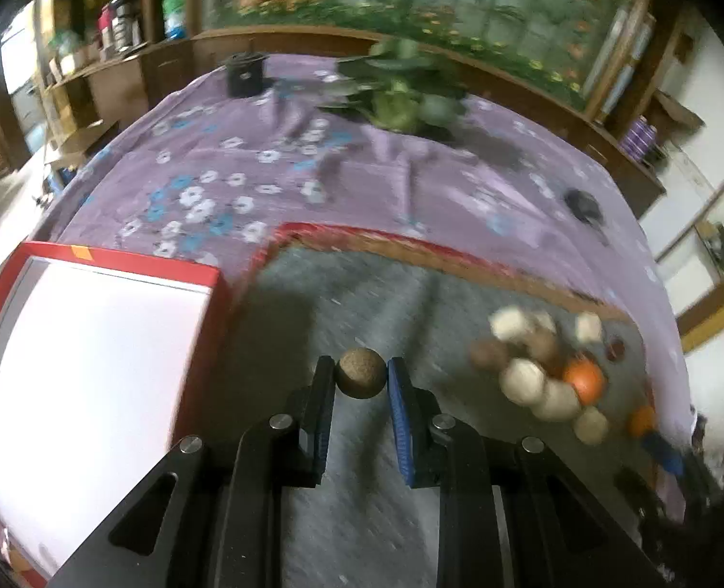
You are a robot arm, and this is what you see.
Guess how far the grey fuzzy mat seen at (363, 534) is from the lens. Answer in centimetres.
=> around 11.4 centimetres
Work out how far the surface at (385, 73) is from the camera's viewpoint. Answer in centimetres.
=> around 24.9 centimetres
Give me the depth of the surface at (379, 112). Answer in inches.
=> around 11.5 inches
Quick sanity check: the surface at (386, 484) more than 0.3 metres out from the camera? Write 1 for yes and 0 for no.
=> 0
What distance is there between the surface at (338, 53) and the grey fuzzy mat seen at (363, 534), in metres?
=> around 1.303 metres
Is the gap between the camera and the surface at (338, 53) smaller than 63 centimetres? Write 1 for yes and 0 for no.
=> 0
